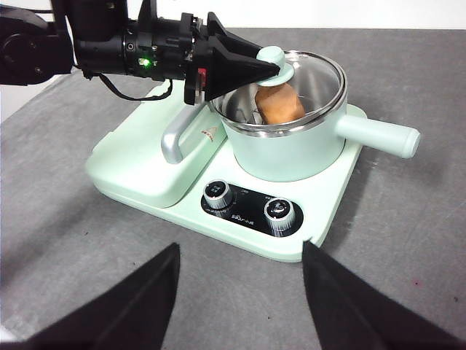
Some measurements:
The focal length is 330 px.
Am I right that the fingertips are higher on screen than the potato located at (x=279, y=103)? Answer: no
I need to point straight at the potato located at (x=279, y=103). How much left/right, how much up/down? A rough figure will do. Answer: right by 2 in and up by 0 in
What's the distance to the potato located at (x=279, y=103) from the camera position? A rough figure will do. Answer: 15 in
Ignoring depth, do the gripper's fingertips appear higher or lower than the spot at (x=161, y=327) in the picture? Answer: higher
